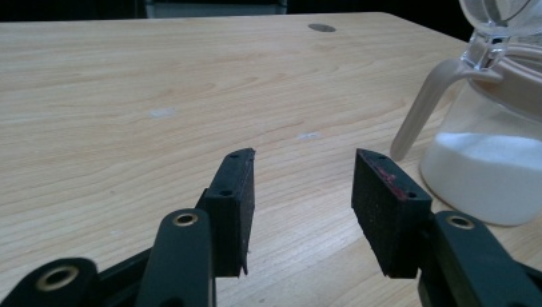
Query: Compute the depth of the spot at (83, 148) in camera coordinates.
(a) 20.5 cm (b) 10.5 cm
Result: a
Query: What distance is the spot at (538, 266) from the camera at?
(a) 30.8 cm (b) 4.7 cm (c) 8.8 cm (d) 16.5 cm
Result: d
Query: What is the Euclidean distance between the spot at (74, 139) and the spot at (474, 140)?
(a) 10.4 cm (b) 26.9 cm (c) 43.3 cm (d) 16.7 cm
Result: b
